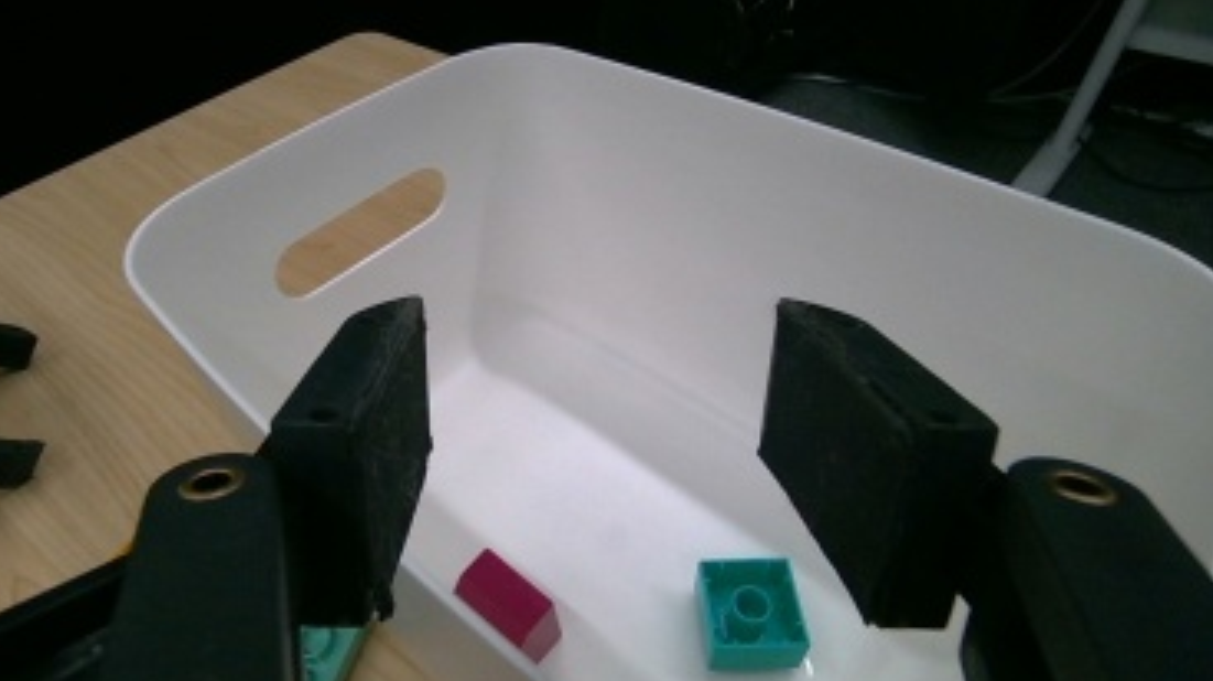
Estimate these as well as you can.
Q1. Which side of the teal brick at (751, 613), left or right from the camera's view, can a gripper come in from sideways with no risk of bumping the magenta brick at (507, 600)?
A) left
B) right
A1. B

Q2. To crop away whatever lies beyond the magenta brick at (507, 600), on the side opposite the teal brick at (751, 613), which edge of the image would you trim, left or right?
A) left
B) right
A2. A

